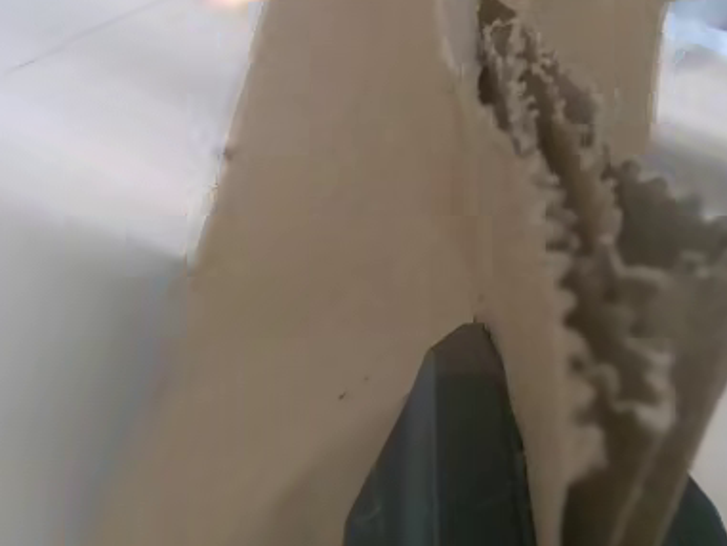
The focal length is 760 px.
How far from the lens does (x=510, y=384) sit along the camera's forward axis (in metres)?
0.073

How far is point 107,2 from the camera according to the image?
1.456ft

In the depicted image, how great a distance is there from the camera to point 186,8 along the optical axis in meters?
0.460

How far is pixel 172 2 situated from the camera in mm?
464

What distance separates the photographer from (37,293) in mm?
244

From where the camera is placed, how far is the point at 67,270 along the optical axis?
25.5 cm

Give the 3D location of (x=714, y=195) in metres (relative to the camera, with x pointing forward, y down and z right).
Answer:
(0.415, -0.044, 0.200)

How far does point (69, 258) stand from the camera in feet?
0.851

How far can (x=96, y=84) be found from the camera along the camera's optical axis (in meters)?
0.361

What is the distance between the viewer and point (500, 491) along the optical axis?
0.063 meters
